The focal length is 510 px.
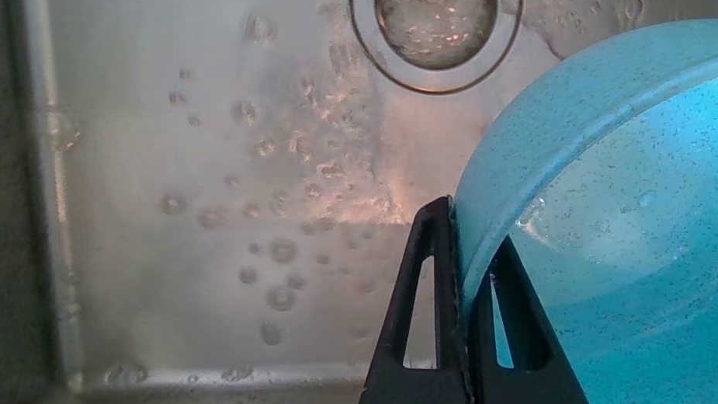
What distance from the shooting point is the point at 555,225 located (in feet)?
0.57

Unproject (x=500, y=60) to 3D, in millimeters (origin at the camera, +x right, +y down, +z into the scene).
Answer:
(100, -99, 355)

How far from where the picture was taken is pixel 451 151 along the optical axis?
0.36 metres

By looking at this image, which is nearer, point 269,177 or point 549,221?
point 549,221

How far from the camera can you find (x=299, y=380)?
1.211 ft

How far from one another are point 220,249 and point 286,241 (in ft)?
0.14

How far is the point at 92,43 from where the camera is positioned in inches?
12.37

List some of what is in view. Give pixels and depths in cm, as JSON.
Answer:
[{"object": "bowl", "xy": [682, 280], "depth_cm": 17.4}, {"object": "drain", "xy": [436, 15], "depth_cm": 34.3}]

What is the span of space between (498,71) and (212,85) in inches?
7.57

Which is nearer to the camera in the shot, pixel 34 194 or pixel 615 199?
pixel 615 199

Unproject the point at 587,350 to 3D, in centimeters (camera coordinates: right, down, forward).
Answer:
(8.6, 5.5, 17.9)

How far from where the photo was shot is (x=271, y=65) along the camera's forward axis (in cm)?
33.3

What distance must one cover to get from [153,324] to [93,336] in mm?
38

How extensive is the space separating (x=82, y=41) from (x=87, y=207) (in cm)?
9.7

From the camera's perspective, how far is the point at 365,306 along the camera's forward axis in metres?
0.37

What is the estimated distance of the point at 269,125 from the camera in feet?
1.11

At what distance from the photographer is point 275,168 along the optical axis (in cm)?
34.5
